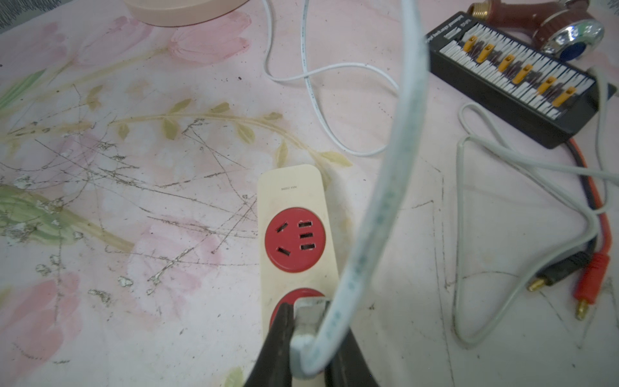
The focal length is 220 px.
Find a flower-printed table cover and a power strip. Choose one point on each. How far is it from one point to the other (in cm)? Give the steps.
Flower-printed table cover: pixel (147, 120), depth ≈ 22.4 cm
Power strip: pixel (291, 191), depth ≈ 14.7 cm
Difference across the image ≈ 16.8 cm
Depth difference = 22.4 - 14.7 = 7.7 cm
Distance = √(difference across the image² + depth difference²) = √(16.8² + 7.7²) = 18.5 cm
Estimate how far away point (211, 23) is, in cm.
28.5
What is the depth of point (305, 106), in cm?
21.4
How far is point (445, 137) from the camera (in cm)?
18.7
